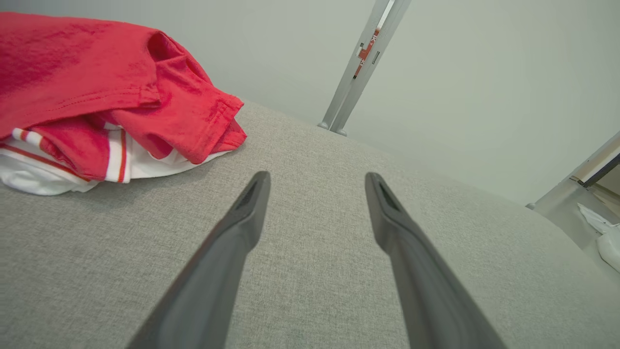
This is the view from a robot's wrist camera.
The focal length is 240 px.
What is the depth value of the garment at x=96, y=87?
Its depth is about 182 mm.
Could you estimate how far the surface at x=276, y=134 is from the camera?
359 mm, roughly.
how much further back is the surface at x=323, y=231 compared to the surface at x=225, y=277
I'd say 180 mm.
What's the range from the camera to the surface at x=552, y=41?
636 mm or so.
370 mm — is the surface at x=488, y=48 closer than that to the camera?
no
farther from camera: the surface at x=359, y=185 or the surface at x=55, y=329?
It would be the surface at x=359, y=185.
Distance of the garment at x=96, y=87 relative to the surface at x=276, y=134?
My estimate is 215 mm.
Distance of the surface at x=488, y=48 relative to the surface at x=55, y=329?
Looks like 948 mm.
